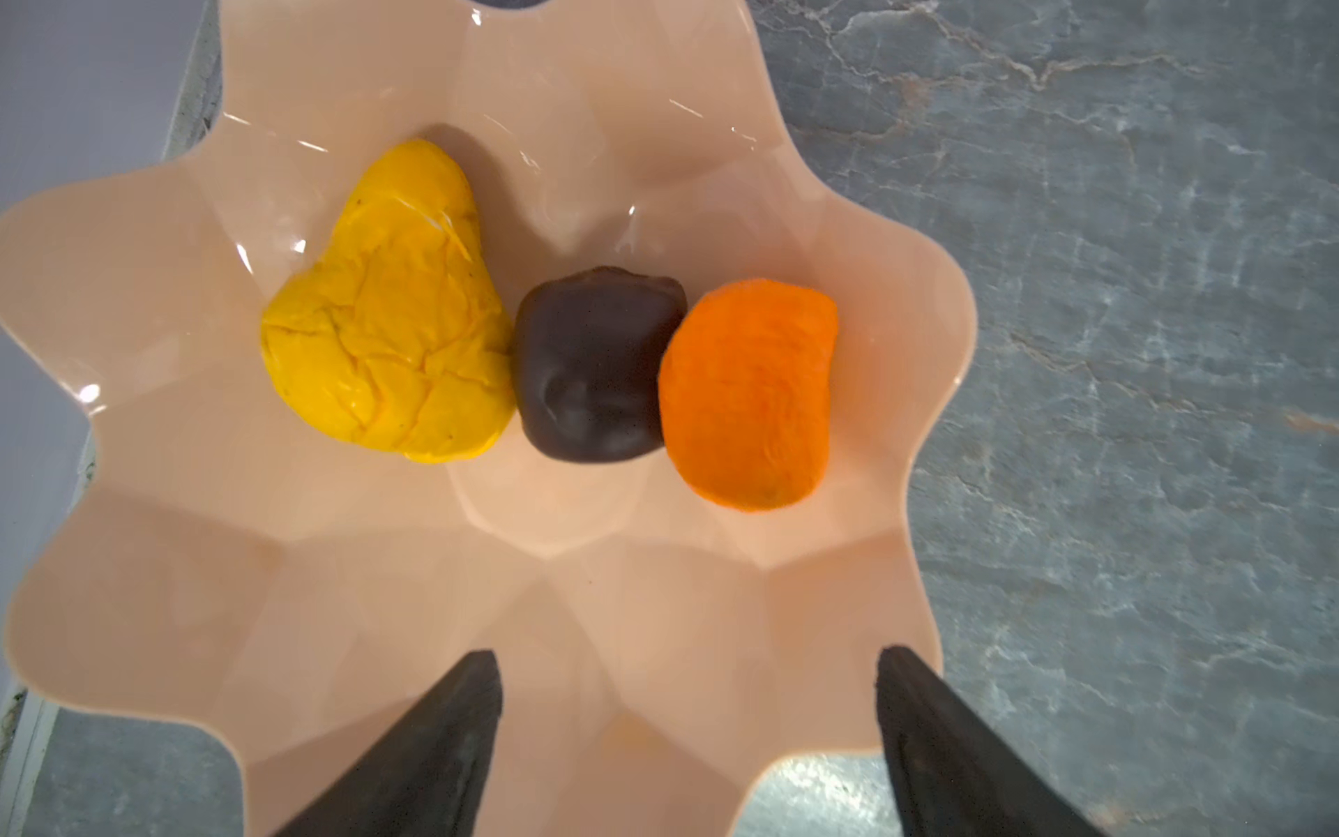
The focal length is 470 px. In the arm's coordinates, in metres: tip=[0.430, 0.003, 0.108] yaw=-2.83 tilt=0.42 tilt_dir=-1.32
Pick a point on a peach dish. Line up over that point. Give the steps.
Peach dish: pixel (653, 617)
Where the gripper would land: (667, 546)
Gap right in the image ≈ -0.006 m
Gap up in the image ≈ -0.023 m
Image right, in the arm's axes = (cos(yaw), sin(yaw)) = (cos(-2.83), sin(-2.83)) = (-0.952, -0.307)
Image up, in the arm's axes = (-sin(yaw), cos(yaw)) = (0.307, -0.952)
Move = gap right * image right + gap up * image up = -0.006 * (-0.952, -0.307) + (-0.023) * (0.307, -0.952) = (-0.001, 0.024) m
New position = tip + move = (0.430, 0.003) + (-0.001, 0.024) = (0.429, 0.027) m
Length of the move = sqrt((-0.001)^2 + 0.024^2) = 0.024 m
Lined up to begin with (within 0.02 m)? 0.024 >= 0.02, so no
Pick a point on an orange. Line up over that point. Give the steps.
Orange: pixel (751, 395)
Where the gripper would land: (667, 546)
Gap right in the image ≈ 0.018 m
Gap up in the image ≈ 0.053 m
Image right, in the arm's axes = (cos(yaw), sin(yaw)) = (cos(-2.83), sin(-2.83)) = (-0.952, -0.307)
Image up, in the arm's axes = (-sin(yaw), cos(yaw)) = (0.307, -0.952)
Move = gap right * image right + gap up * image up = 0.018 * (-0.952, -0.307) + 0.053 * (0.307, -0.952) = (-0.001, -0.056) m
New position = tip + move = (0.430, 0.003) + (-0.001, -0.056) = (0.429, -0.053) m
Length of the move = sqrt((-0.001)^2 + (-0.056)^2) = 0.056 m
Lined up to begin with (within 0.02 m)? 0.056 >= 0.02, so no
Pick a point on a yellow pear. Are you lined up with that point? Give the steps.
Yellow pear: pixel (392, 318)
Where the gripper would land: (667, 546)
Gap right in the image ≈ -0.071 m
Gap up in the image ≈ 0.072 m
Image right, in the arm's axes = (cos(yaw), sin(yaw)) = (cos(-2.83), sin(-2.83)) = (-0.952, -0.307)
Image up, in the arm's axes = (-sin(yaw), cos(yaw)) = (0.307, -0.952)
Move = gap right * image right + gap up * image up = -0.071 * (-0.952, -0.307) + 0.072 * (0.307, -0.952) = (0.090, -0.047) m
New position = tip + move = (0.430, 0.003) + (0.090, -0.047) = (0.520, -0.044) m
Length of the move = sqrt(0.090^2 + (-0.047)^2) = 0.102 m
Lined up (within 0.02 m)? 0.102 >= 0.02, so no
